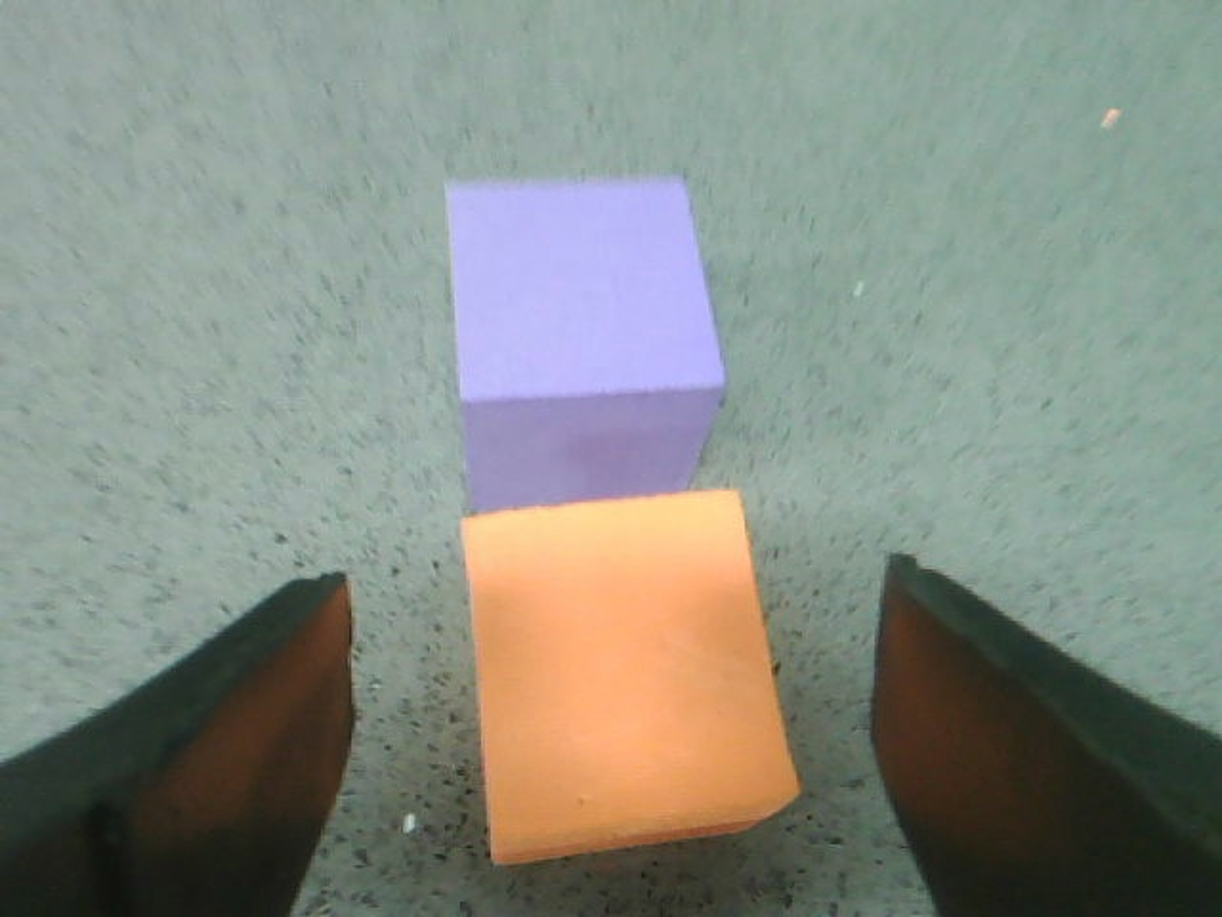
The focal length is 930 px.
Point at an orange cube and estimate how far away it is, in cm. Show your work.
Location: (634, 725)
Edge pixels: (611, 501), (647, 843)
Span in pixels = √((647 − 611)² + (843 − 501)²) = 344 px
True span ≈ 6.5 cm
Distance from the camera = focal length × true span / span in pixels = 930 × 6.5 / 344 = 17.6 cm
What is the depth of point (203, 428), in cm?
26.0
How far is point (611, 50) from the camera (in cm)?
35.0
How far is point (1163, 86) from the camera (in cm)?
37.0
